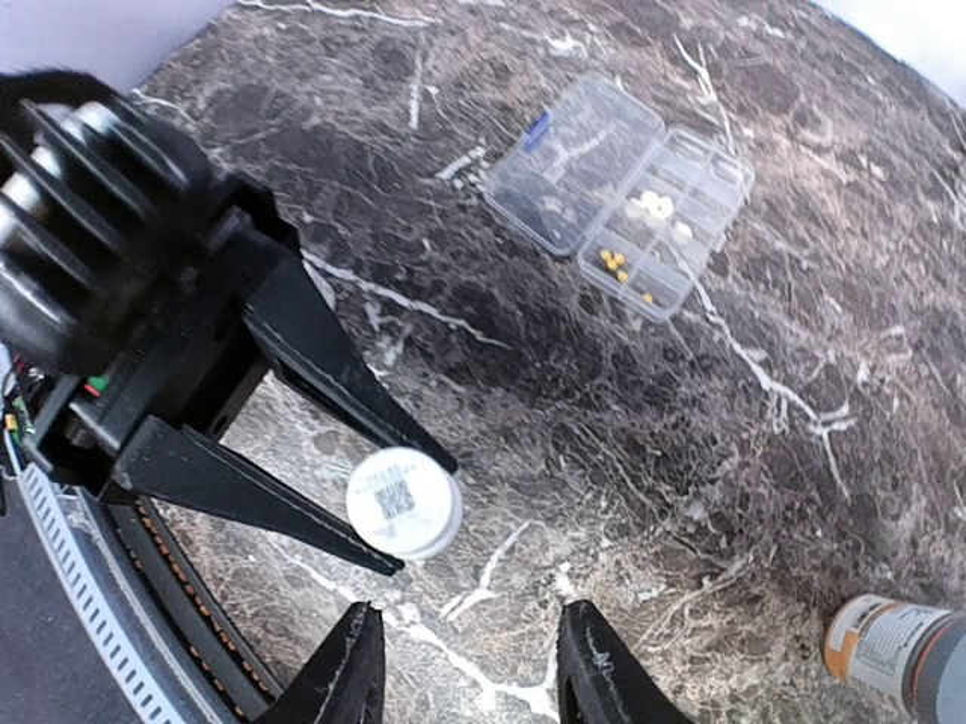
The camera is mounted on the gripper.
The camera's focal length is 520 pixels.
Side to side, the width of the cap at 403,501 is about 2.7 cm.
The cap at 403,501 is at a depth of 11.8 cm.
